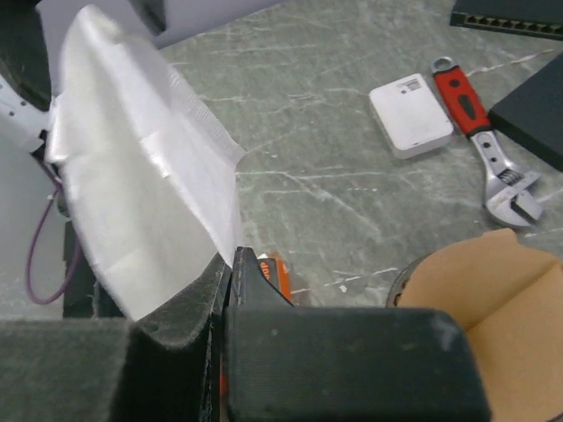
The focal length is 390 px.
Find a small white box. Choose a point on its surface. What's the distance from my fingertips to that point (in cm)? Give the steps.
Where the fingertips would meet: pixel (236, 256), depth ≈ 14.9 cm
Small white box: pixel (411, 114), depth ≈ 48.2 cm
Ahead = object depth − fingertip depth = 48.2 − 14.9 = 33.3 cm
Right of the fingertips ≈ 20.3 cm
Down from the fingertips ≈ -13.3 cm
Total distance = √(ahead² + right² + down²) = √(33.3² + 20.3² + (-13.3)²) = 41.2 cm
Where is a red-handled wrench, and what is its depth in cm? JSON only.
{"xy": [485, 146], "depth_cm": 45.1}
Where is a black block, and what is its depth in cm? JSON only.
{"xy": [561, 96], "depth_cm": 43.2}
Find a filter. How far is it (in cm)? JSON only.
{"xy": [142, 209], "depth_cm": 13.9}
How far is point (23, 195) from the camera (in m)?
0.664
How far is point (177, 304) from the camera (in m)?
0.089
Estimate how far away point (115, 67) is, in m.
0.131
